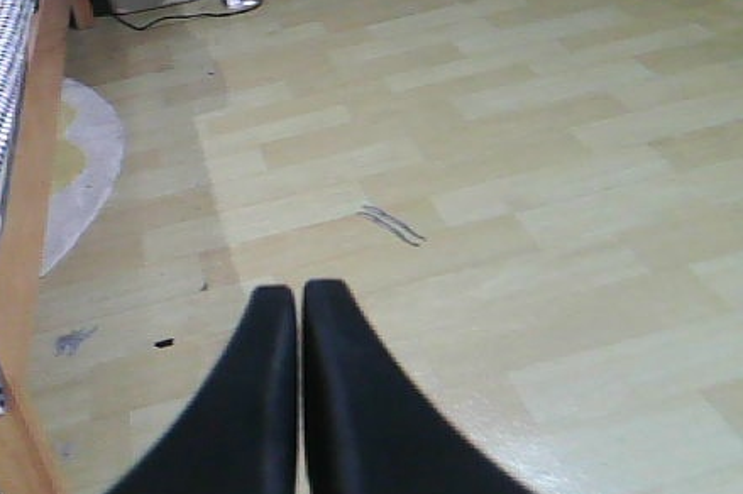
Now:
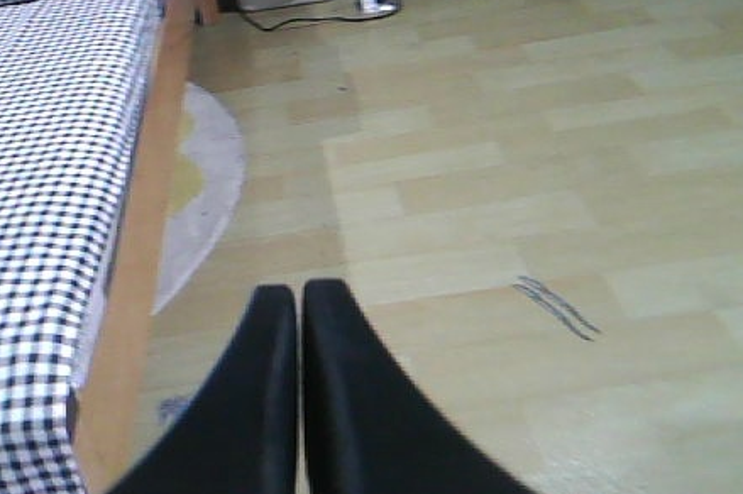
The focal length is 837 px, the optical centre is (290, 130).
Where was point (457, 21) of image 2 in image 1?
[312, 10]
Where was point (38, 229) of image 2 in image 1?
out of view
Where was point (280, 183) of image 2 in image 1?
[157, 155]
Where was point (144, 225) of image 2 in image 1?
[31, 175]
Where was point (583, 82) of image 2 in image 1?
[417, 52]
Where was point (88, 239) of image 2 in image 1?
out of view
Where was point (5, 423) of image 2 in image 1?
out of view
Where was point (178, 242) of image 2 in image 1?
[66, 211]
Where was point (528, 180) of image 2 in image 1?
[371, 132]
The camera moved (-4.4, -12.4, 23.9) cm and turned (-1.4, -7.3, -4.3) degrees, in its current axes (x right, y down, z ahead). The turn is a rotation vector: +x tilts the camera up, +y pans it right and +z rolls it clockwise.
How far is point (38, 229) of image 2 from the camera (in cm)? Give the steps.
Match in image 1: out of view, so can't triangulate
Estimated depth ≈ 95.6 cm
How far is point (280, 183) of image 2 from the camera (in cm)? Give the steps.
Match in image 1: (157, 155)
Lens distortion: small
Without the rotation = (157, 155) rotated by (1.4, 7.3, 4.3) degrees = (264, 128)
Disparity in y = 128 - 183 = -55 px
Pixels from centre = 128 - 130 = -2 px
Depth = (focal length * move down - pixels from centre * move ahead) / disparity = (837 * (-12.4) - (-2) * 23.9) / (-55) = (-10378.8 - (-47.8)) / (-55) = -10331 / (-55) = 187.8 cm
